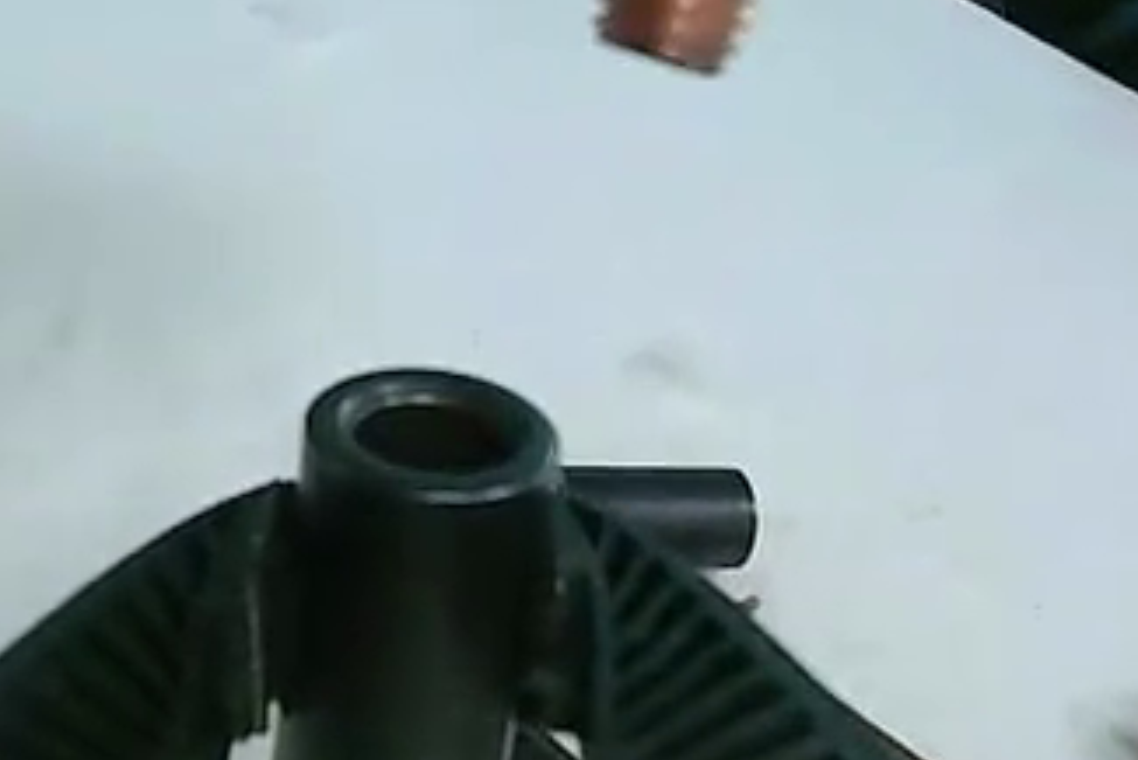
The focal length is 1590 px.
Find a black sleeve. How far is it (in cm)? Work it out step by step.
Position in the image: (421, 628)
Edges: (277, 606), (551, 647)
Apparent size = √((551 − 277)² + (647 − 606)²) = 277 px
Actual size ≈ 2.0 cm
Depth = focal length × actual size ÷ apparent size = 1590 × 2.0 ÷ 277 = 11.5 cm
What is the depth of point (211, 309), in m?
0.312
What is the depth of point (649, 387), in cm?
31.6
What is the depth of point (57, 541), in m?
0.260
